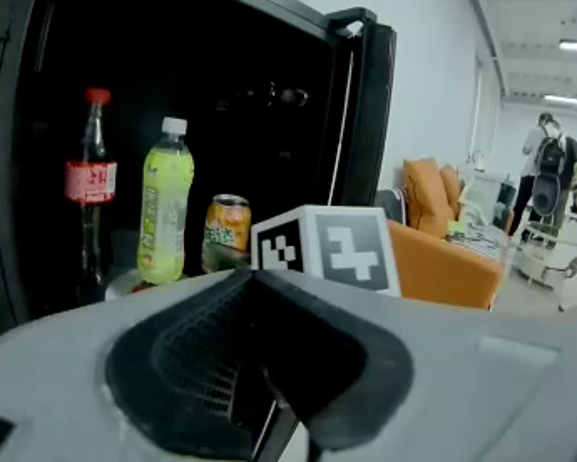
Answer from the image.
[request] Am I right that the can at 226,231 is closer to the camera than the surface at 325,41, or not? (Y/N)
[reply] N
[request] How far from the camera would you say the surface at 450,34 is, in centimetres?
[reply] 152.8 cm
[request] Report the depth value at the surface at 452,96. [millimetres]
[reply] 1857 mm
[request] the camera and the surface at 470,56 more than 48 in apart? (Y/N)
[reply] Y
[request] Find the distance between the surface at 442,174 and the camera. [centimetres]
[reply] 195.4 cm
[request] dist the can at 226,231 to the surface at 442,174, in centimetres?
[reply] 214.6 cm
